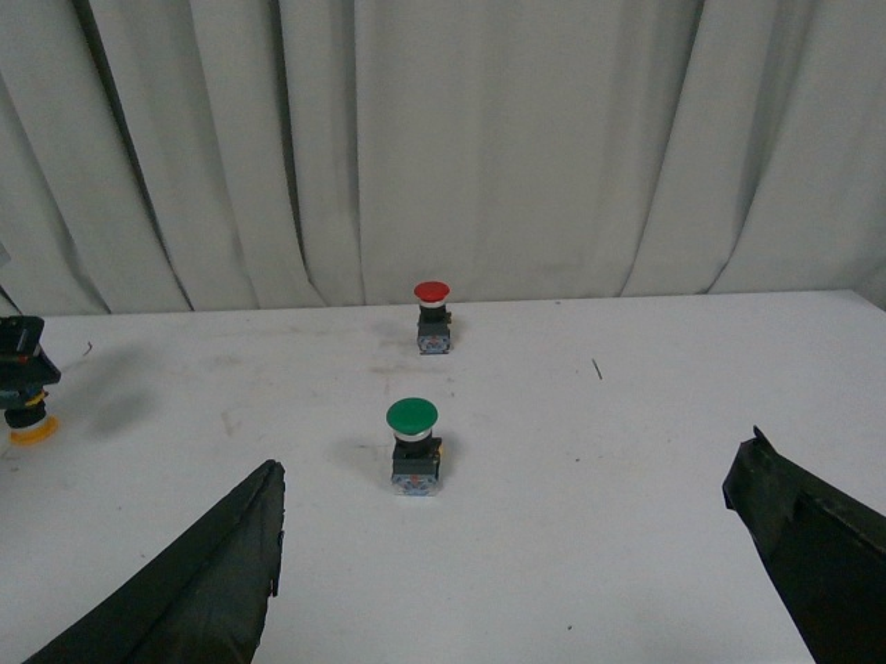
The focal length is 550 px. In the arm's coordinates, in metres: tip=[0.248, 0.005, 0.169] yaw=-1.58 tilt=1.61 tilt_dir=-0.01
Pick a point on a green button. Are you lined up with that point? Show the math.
Green button: pixel (410, 415)
Where the gripper would land, going straight down: below the image
Offset right in the image: about -0.039 m
Offset up in the image: about 0.264 m
Image right, in the arm's axes = (cos(yaw), sin(yaw)) = (cos(-1.58), sin(-1.58)) = (-0.009, -1.000)
Image up, in the arm's axes = (-sin(yaw), cos(yaw)) = (1.000, -0.009)
Move = offset right * image right + offset up * image up = -0.039 * (-0.009, -1.000) + 0.264 * (1.000, -0.009) = (0.264, 0.037) m
Target = tip + move = (0.248, 0.005) + (0.264, 0.037) = (0.512, 0.042) m
Distance to move = sqrt(0.264^2 + 0.037^2) = 0.267 m
Lined up (within 0.02 m)? 0.267 >= 0.02, so no
